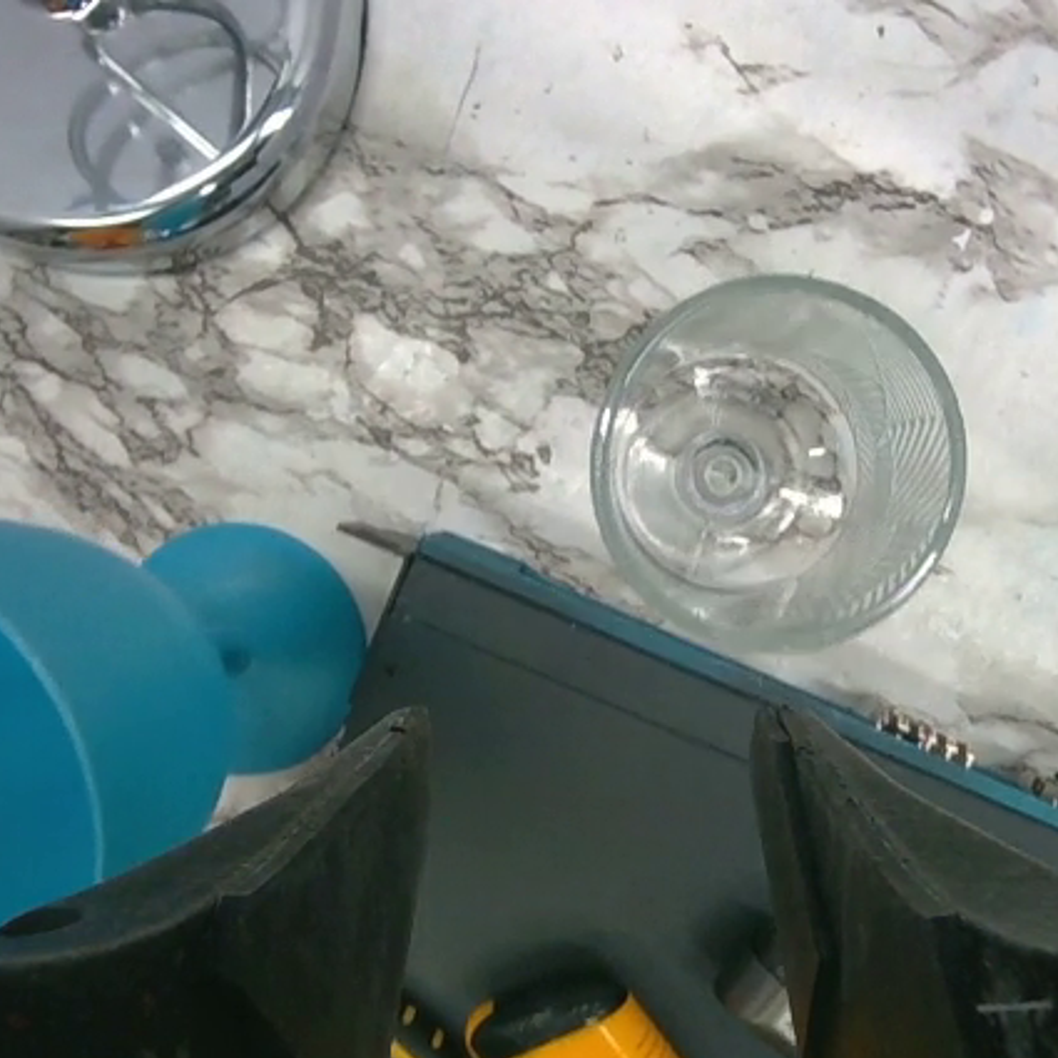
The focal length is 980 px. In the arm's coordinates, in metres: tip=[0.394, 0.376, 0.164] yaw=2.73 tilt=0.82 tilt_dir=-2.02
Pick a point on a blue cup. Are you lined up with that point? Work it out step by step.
Blue cup: pixel (63, 653)
Going straight down, the gripper lands at: (603, 661)
Gap right in the image ≈ -0.070 m
Gap up in the image ≈ 0.015 m
Image right, in the arm's axes = (cos(yaw), sin(yaw)) = (cos(2.73), sin(2.73)) = (-0.916, 0.400)
Image up, in the arm's axes = (-sin(yaw), cos(yaw)) = (-0.400, -0.916)
Move = gap right · image right + gap up · image up = -0.070 · (-0.916, 0.400) + 0.015 · (-0.400, -0.916) = (0.058, -0.042) m
Goal = tip + move = (0.394, 0.376) + (0.058, -0.042) = (0.452, 0.334) m
Distance to move = √(0.058² + (-0.042)²) = 0.072 m
Lined up (within 0.02 m)? 0.072 ≥ 0.02, so no
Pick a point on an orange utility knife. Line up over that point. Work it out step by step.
Orange utility knife: pixel (576, 1044)
Going straight down, the gripper lands at: (603, 661)
Gap right in the image ≈ -0.009 m
Gap up in the image ≈ -0.090 m
Image right, in the arm's axes = (cos(yaw), sin(yaw)) = (cos(2.73), sin(2.73)) = (-0.916, 0.400)
Image up, in the arm's axes = (-sin(yaw), cos(yaw)) = (-0.400, -0.916)
Move = gap right · image right + gap up · image up = -0.009 · (-0.916, 0.400) + (-0.090) · (-0.400, -0.916) = (0.044, 0.079) m
Goal = tip + move = (0.394, 0.376) + (0.044, 0.079) = (0.438, 0.455) m
Distance to move = √(0.044² + 0.079²) = 0.090 m
Lined up already (within 0.02 m)? 0.090 ≥ 0.02, so no
